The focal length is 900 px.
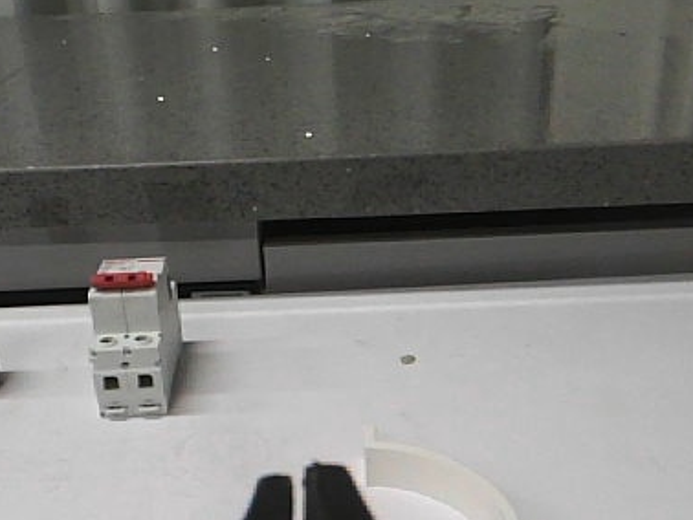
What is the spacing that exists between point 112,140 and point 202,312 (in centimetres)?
13.0

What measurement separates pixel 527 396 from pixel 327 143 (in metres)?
0.202

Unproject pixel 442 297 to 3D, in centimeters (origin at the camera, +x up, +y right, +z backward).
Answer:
(-2.4, 6.2, -58.6)

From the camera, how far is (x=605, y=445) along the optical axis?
438 mm

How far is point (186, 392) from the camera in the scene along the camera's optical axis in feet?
1.600

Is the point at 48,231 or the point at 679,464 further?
the point at 48,231

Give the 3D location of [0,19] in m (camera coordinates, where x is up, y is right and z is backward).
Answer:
(0.285, -0.409, -1.065)

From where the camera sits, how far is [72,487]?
1.359ft

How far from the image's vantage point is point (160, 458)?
43.4cm

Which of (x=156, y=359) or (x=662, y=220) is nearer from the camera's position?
(x=156, y=359)

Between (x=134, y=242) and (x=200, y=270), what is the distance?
0.048 metres

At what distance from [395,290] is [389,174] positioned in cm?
8.5

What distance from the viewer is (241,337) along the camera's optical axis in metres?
0.542

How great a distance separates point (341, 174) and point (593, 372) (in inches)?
7.28

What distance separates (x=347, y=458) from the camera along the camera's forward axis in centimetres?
43.3

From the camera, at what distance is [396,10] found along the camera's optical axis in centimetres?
102.6

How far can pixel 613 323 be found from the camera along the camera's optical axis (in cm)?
54.8

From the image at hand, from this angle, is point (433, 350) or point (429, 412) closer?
point (429, 412)

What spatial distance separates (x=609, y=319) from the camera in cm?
55.3

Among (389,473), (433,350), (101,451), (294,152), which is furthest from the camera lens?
(294,152)

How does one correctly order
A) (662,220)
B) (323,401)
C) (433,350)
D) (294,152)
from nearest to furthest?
(323,401) → (433,350) → (294,152) → (662,220)

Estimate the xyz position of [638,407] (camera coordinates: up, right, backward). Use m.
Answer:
(-0.075, 0.148, -0.467)

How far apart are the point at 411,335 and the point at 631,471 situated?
159mm
